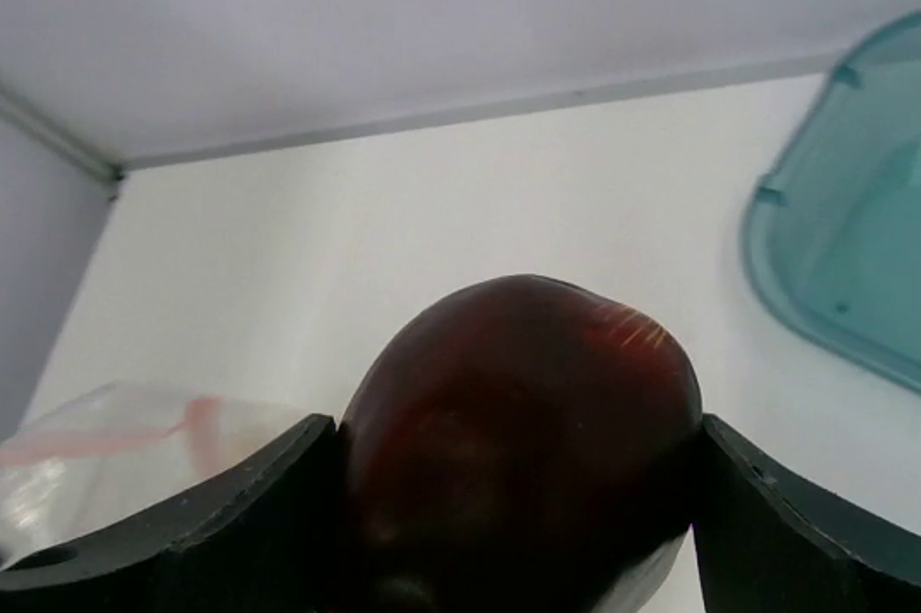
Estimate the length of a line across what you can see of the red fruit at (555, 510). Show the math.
Real size ≈ 6.8 cm
Edges: (350, 408), (669, 567)
Size in pixels = √((669 − 350)² + (567 − 408)²) = 356 px
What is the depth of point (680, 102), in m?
0.56
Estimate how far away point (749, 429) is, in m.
0.44
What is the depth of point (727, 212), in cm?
50.7
